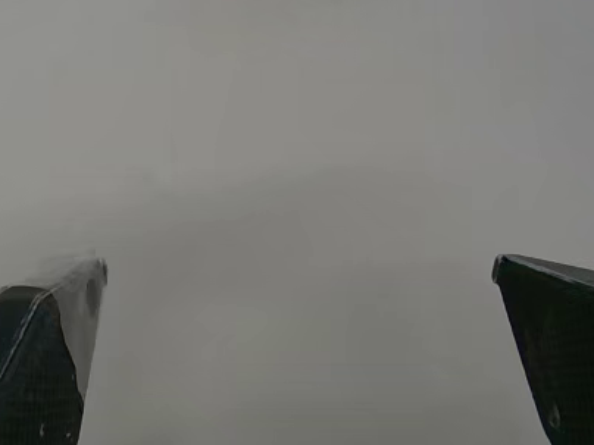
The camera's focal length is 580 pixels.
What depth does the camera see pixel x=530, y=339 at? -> Close to 9.1 centimetres.
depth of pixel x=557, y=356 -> Roughly 8.4 centimetres from the viewpoint.
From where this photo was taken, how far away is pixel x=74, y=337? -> Its depth is about 7.9 centimetres.
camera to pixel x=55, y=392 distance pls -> Depth: 7.1 centimetres.
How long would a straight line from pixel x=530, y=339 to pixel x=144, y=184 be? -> 10.1 centimetres or so.
